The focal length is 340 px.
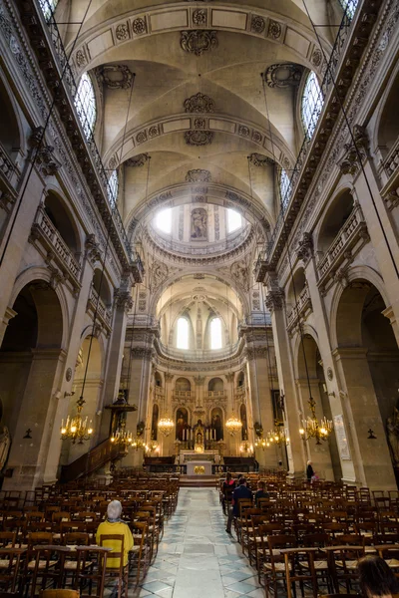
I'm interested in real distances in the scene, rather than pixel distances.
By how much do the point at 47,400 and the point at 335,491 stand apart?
29.0 feet

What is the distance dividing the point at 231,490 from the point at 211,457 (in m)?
17.6

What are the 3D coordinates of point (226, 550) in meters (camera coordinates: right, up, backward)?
(0.54, -4.93, -6.61)

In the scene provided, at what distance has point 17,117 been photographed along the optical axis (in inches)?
331

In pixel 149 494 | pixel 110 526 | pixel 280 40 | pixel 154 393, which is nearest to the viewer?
pixel 110 526

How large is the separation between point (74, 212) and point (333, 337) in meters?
10.2

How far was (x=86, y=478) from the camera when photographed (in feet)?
40.5

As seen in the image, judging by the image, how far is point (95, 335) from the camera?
50.0 feet

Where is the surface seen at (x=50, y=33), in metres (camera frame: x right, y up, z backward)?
(-4.17, 7.44, -9.45)

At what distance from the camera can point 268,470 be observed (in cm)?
2186

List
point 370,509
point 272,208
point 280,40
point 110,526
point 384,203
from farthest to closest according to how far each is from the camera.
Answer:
point 272,208 > point 280,40 > point 384,203 > point 370,509 > point 110,526

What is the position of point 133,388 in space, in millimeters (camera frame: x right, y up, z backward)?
(-4977, -6699, -25344)

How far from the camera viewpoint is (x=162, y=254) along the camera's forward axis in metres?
30.0

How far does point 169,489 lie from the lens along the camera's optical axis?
11398mm

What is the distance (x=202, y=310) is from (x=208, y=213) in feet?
37.2

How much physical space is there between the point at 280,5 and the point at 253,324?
20.2 meters

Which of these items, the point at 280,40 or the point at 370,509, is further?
the point at 280,40

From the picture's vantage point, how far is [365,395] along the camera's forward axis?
34.4ft

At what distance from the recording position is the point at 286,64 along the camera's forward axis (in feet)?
49.2

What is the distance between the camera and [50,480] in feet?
33.3

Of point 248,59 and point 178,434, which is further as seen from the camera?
point 178,434

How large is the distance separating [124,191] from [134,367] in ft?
43.6

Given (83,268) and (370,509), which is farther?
(83,268)
